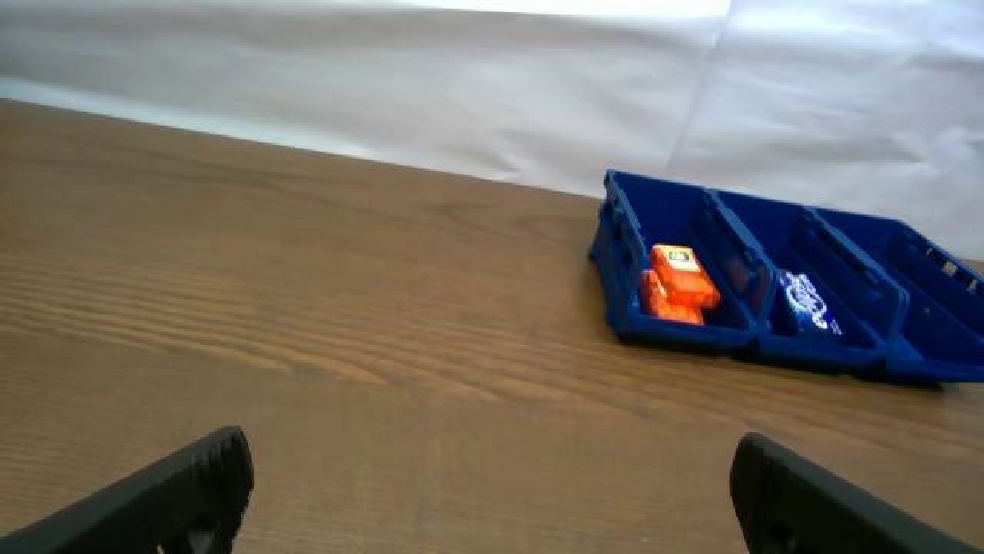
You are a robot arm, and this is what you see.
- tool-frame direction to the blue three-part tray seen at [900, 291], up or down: down
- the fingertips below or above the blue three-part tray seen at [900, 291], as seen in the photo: below
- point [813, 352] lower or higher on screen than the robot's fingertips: higher
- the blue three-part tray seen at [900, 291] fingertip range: 39.7 centimeters
